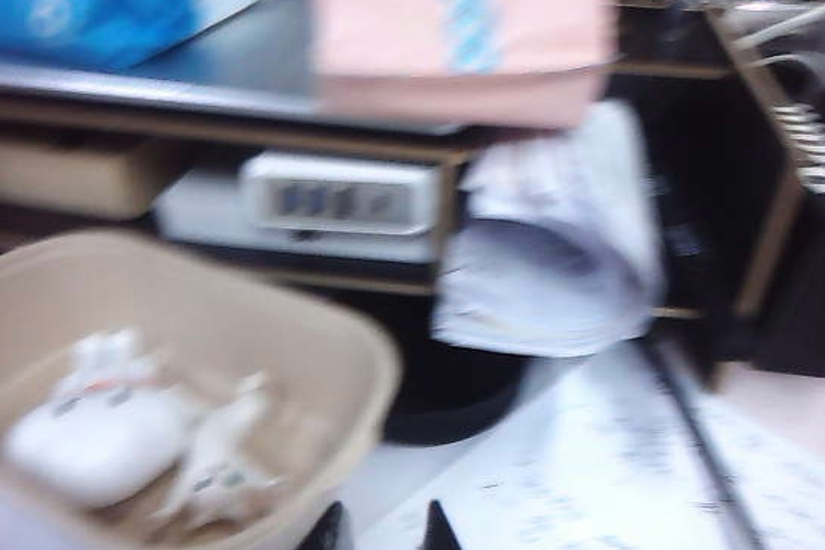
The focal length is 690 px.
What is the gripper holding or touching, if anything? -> nothing visible
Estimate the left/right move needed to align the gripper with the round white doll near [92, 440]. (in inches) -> Left 4.6 inches.
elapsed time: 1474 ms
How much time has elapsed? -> 1474 ms
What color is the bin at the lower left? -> beige
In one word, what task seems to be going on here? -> tidying
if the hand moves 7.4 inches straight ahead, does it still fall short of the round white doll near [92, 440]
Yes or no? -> No.
